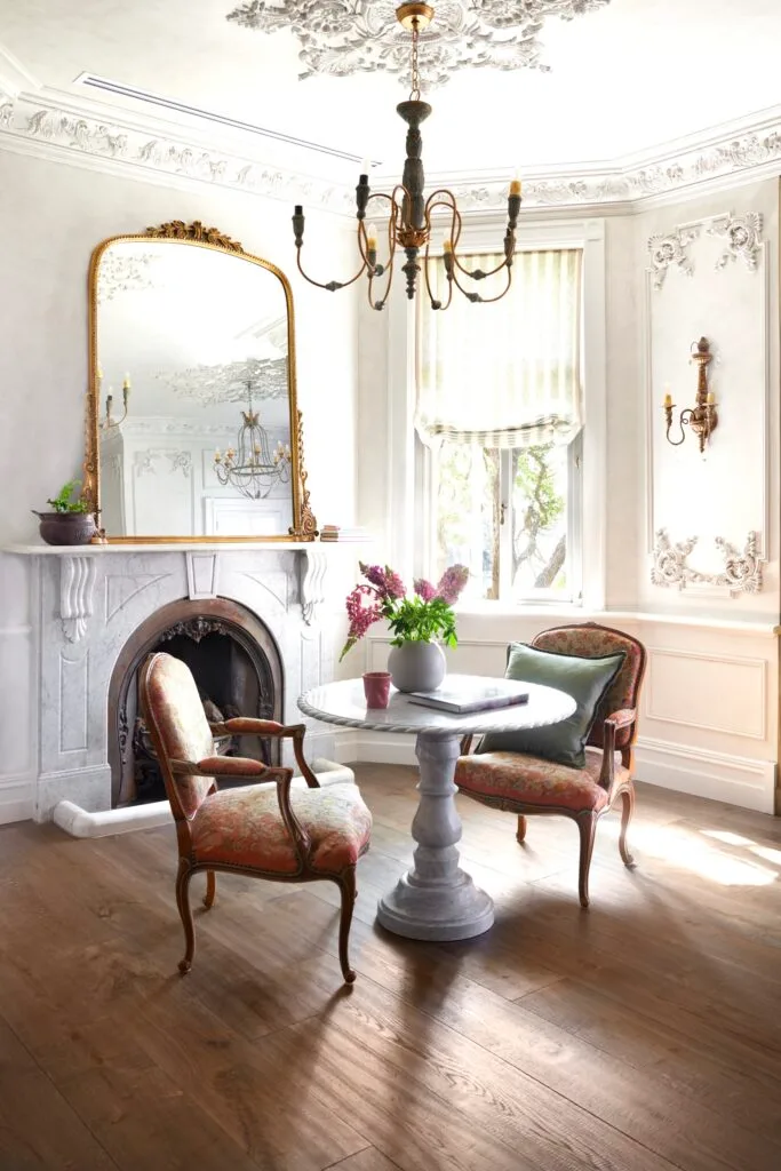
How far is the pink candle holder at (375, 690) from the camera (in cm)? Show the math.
Edges: (377, 671), (377, 710)
True size ≈ 12.5 cm
Size in the image = 710 - 671 = 39 px
Focal length ≈ 970 px
Depth = focal length * true size / size in the image = 970 * 12.5 / 39 = 310.9 cm
